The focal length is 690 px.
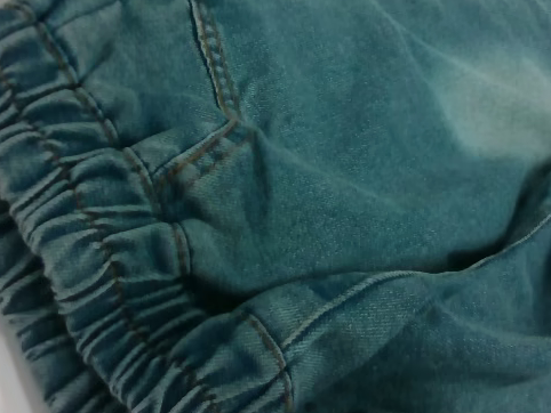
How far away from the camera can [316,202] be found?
24.8cm

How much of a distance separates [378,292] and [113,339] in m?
0.091

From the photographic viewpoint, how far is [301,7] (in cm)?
31.7

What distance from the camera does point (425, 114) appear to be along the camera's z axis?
1.129ft

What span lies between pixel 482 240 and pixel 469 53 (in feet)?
0.475

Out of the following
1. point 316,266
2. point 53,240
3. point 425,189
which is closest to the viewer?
point 53,240

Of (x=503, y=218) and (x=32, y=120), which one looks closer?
(x=32, y=120)

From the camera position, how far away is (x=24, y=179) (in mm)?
197

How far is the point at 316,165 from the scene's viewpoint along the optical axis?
27.1 centimetres

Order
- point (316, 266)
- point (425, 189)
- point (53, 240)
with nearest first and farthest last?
1. point (53, 240)
2. point (316, 266)
3. point (425, 189)

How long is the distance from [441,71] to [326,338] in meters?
0.205

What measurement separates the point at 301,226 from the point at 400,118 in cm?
11.3

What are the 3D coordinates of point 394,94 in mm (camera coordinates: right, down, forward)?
(57, -54, 334)

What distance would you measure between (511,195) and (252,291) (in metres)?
0.175

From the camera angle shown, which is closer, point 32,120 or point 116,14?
point 32,120

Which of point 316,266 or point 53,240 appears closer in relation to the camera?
point 53,240

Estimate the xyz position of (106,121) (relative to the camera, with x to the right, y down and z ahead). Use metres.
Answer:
(-0.054, -0.027, 0.221)

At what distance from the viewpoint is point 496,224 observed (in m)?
0.316

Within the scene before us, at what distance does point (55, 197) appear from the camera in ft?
0.652

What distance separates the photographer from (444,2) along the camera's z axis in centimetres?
40.8

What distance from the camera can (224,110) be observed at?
258 mm

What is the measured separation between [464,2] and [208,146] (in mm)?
253

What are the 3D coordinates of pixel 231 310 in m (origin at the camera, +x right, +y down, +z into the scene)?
(-0.014, 0.032, 0.214)
